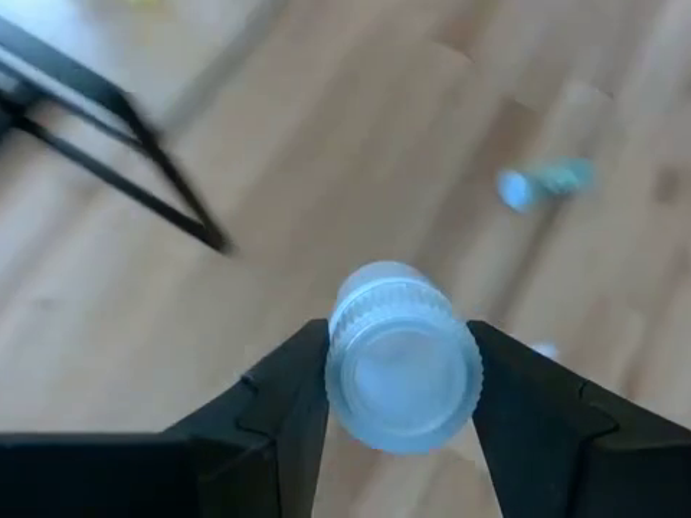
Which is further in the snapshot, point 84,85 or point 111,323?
point 111,323

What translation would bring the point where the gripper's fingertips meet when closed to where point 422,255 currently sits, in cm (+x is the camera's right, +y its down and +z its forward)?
(4.3, -2.3, 23.6)

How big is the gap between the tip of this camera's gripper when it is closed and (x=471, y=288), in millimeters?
241

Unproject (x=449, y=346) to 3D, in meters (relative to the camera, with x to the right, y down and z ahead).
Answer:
(0.020, 0.017, 0.089)

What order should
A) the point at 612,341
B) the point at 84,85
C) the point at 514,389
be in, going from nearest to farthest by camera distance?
1. the point at 514,389
2. the point at 84,85
3. the point at 612,341

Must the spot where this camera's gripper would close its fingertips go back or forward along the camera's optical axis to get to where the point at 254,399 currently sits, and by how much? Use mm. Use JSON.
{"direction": "back", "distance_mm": 41}

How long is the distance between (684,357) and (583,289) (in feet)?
0.272

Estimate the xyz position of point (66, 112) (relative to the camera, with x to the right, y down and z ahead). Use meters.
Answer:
(-0.224, -0.118, 0.382)

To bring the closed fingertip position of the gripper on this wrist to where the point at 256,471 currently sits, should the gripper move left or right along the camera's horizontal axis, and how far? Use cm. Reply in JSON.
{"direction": "left", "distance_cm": 2.4}

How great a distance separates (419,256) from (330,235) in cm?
6.8

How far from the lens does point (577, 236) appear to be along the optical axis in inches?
13.66

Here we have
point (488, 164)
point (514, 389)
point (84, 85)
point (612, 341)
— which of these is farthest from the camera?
point (488, 164)

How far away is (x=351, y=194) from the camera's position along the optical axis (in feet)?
1.182

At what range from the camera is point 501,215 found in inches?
13.91

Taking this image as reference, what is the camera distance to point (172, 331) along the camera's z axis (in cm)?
33.2

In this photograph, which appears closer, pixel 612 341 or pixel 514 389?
pixel 514 389

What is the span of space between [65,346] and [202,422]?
1.062 ft

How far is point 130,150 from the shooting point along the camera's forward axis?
374 millimetres

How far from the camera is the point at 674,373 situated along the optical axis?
0.316 meters

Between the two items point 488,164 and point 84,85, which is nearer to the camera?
point 84,85

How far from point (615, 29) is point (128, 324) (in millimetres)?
471

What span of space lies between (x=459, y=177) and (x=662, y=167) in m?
0.166

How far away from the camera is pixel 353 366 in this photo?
9.0cm

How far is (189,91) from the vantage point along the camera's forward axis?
15.33 inches

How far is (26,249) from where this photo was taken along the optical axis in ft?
1.152

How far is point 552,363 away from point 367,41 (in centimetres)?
38.3

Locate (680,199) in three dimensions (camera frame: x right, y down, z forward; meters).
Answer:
(0.264, -0.047, 0.355)
